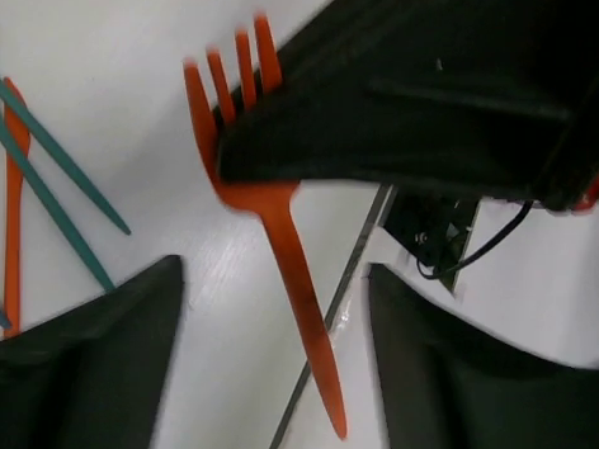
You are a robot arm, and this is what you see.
which of the surface at (383, 39) and the surface at (43, 22) does the camera see from farther away
(A) the surface at (383, 39) (B) the surface at (43, 22)
Answer: B
Report the depth value at the surface at (458, 321).
(A) 0.063 meters (B) 0.149 meters (C) 0.097 meters
Answer: C
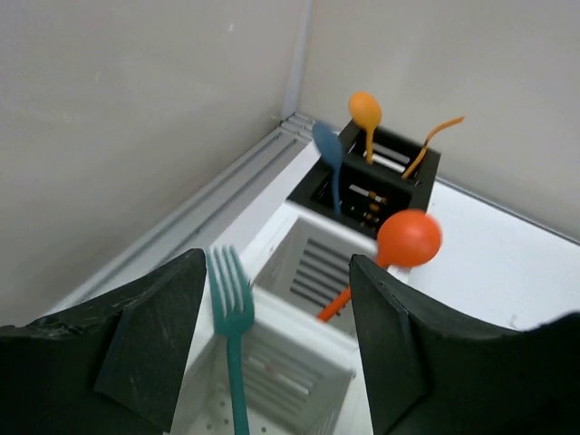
which of the surface at (258, 400) and the surface at (276, 178) does the camera see from farther away
(A) the surface at (258, 400) (B) the surface at (276, 178)
Answer: B
Report the depth value at the surface at (12, 145).
(A) 0.150 meters (B) 0.404 meters (C) 0.091 meters (D) 0.246 meters
Answer: D
